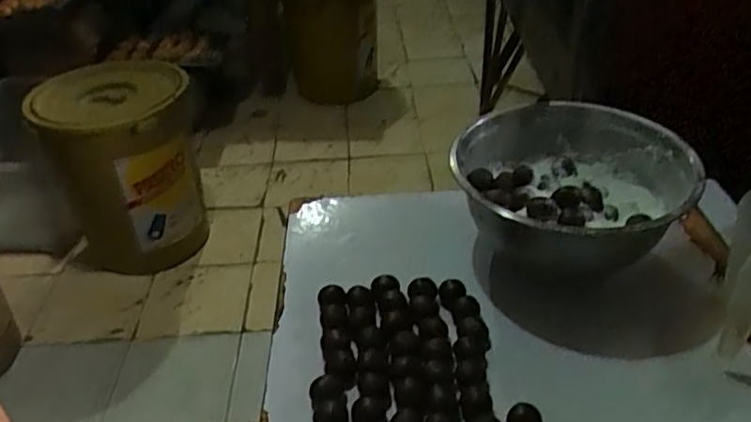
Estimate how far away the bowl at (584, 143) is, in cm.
90.2
